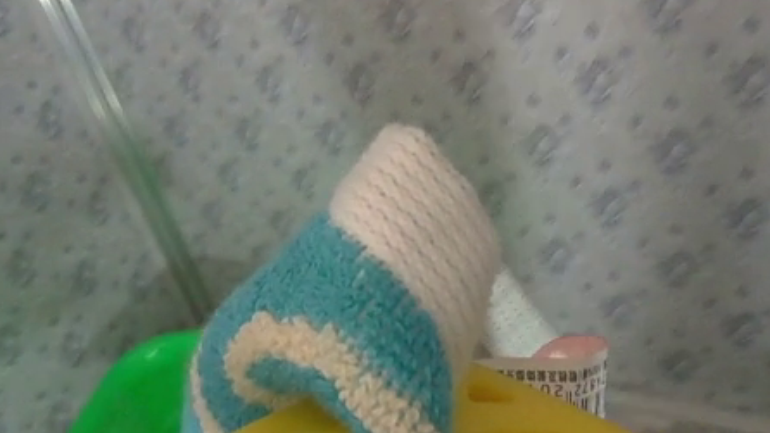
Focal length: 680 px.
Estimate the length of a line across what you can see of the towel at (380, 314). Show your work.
True size ≈ 2.7 cm
Edges: (250, 276), (477, 343)
Size in pixels = √((477 − 250)² + (343 − 276)²) = 237 px
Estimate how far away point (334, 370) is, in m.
0.067
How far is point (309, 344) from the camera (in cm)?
6.8
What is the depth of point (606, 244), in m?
0.647
